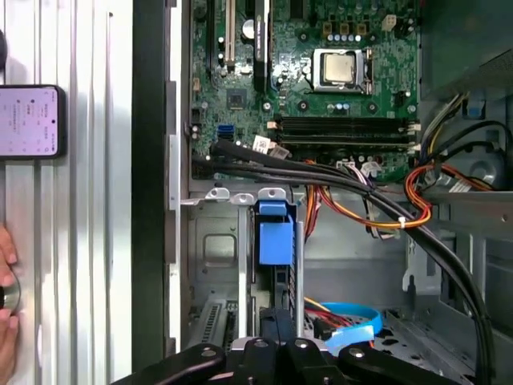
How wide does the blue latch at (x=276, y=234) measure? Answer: 2.1 centimeters
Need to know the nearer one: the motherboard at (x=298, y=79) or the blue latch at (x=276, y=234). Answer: the blue latch
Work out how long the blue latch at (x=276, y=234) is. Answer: 4.0 centimeters
